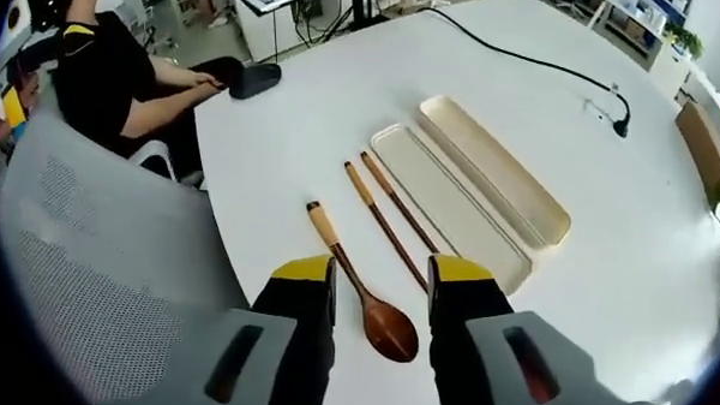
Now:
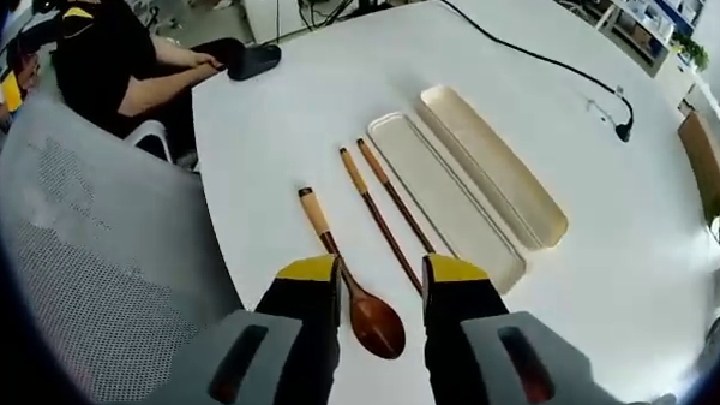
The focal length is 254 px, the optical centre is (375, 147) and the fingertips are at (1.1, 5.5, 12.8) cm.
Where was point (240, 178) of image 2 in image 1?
[247, 195]
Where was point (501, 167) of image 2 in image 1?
[501, 171]
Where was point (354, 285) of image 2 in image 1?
[365, 293]
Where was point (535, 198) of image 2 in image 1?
[537, 199]
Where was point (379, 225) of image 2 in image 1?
[387, 234]
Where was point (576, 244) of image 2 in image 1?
[580, 242]
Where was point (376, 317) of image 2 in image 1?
[389, 323]
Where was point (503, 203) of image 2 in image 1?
[505, 206]
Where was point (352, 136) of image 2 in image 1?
[355, 150]
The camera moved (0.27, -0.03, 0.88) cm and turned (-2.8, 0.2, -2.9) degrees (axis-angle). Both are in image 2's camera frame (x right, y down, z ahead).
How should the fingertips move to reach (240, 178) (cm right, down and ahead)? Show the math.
Match in image 1: (247, 195)
Lens distortion: too large to triangulate
Depth by eye ≈ 27.2 cm
Right of the camera ≈ -16.2 cm
Down from the camera ≈ 3.8 cm
From the fingertips = (right, down, depth) − fingertips = (-16.2, 3.8, 27.2) − (1.1, 5.5, 12.8) = (-17.3, -1.7, 14.4) cm
Is that point where the fingertips would close? no
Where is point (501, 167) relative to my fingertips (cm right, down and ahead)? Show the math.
Match in image 1: (501, 171)
Lens distortion: small
With the camera's turn undone = (501, 171) rotated by (2.8, -0.2, 2.9) degrees = (498, 165)
Disparity in x = 498 − 501 = -3 px, too small to triangulate
Depth by eye ≈ 26.5 cm
Right of the camera ≈ 14.4 cm
Down from the camera ≈ 2.4 cm
From the fingertips = (right, down, depth) − fingertips = (14.4, 2.4, 26.5) − (1.1, 5.5, 12.8) = (13.3, -3.1, 13.7) cm
Is that point where the fingertips would close? no
